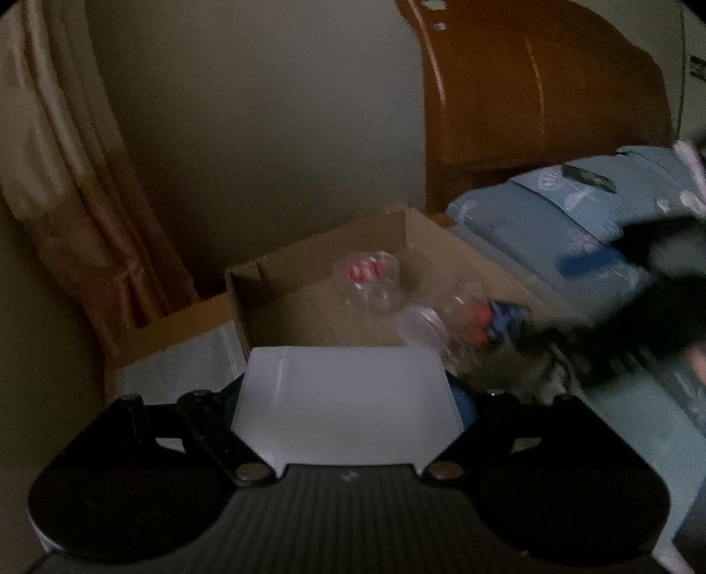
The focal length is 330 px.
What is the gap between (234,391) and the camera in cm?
11.6

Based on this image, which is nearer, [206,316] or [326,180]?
[206,316]

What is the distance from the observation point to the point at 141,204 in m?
0.519

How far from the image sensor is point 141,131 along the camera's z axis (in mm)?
584

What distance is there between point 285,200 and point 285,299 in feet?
1.707

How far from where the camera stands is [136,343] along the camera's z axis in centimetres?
37.6

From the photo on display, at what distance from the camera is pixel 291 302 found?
393mm

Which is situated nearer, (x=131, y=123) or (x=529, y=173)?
(x=131, y=123)

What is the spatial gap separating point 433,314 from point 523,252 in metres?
0.436

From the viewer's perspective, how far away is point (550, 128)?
0.754m

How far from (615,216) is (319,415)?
0.810 m

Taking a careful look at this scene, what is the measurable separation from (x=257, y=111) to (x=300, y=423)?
0.775m

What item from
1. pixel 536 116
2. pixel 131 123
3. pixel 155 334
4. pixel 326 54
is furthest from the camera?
pixel 536 116

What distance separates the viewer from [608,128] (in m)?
0.810

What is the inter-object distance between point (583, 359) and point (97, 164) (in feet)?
2.094

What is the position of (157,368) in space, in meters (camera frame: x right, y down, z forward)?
(-0.231, 0.084, 0.340)

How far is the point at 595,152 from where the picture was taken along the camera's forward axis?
849 mm

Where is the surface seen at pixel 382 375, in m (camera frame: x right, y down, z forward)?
(0.012, 0.029, 0.119)

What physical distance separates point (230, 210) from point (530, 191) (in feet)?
2.619

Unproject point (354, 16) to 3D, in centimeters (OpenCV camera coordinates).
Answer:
(1.3, -69.3, 59.2)

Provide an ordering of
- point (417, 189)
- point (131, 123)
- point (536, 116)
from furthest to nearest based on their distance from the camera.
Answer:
point (417, 189), point (536, 116), point (131, 123)

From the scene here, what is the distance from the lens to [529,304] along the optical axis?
0.888 ft

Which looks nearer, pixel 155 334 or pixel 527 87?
pixel 155 334
